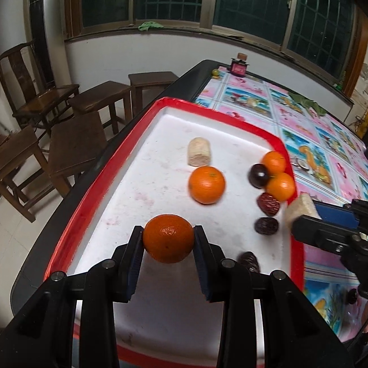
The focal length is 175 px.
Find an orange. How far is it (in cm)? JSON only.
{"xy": [169, 239], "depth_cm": 9.9}
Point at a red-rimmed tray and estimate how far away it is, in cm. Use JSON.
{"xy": [297, 255], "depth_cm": 12.9}
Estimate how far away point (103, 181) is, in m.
0.15
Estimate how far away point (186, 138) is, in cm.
23.5
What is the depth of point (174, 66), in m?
1.19
